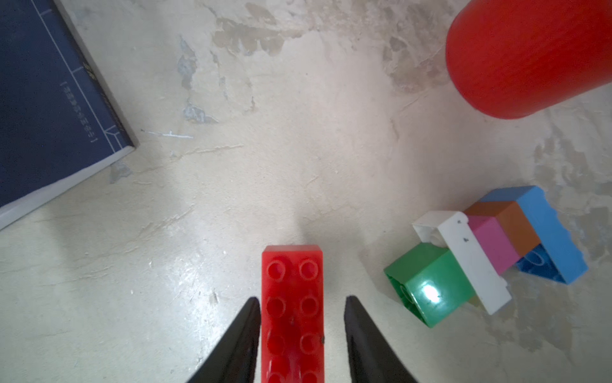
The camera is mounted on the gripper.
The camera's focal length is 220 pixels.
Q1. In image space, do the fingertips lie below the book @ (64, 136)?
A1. Yes.

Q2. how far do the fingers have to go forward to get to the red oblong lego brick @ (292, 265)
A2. 2.1 cm.

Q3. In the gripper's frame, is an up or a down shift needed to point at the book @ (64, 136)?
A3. Up.

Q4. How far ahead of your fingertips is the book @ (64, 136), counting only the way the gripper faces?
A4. 9.1 cm.

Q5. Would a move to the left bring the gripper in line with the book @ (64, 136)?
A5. Yes.

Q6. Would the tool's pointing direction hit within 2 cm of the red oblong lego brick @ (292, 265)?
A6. Yes.

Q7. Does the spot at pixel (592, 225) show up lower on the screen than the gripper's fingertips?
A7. No.

